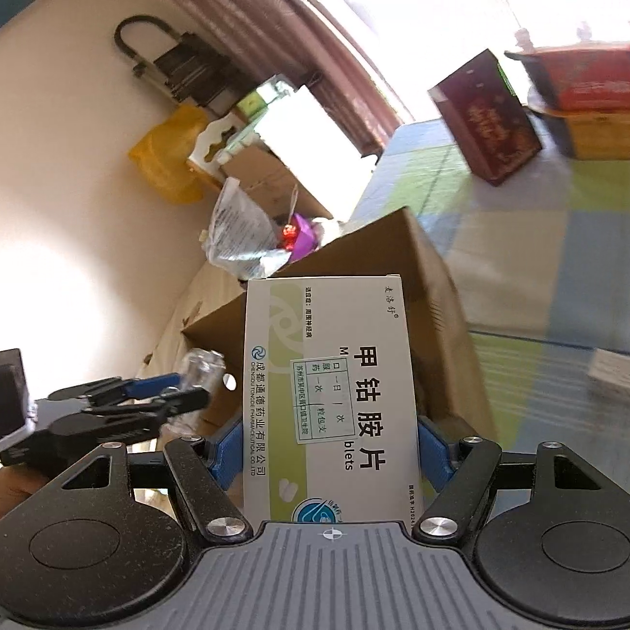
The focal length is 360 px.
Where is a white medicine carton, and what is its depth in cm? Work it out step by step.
Pixel: (333, 402)
Edges: (242, 405), (415, 402)
Size in pixels = sqrt((415 - 242)**2 + (405 - 402)**2) = 173 px
Real size ~ 6.2 cm
Depth = focal length * real size / size in pixels = 360 * 6.2 / 173 = 12.9 cm
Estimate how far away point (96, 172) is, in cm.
123.6
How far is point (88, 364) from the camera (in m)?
1.362
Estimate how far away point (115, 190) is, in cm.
131.5
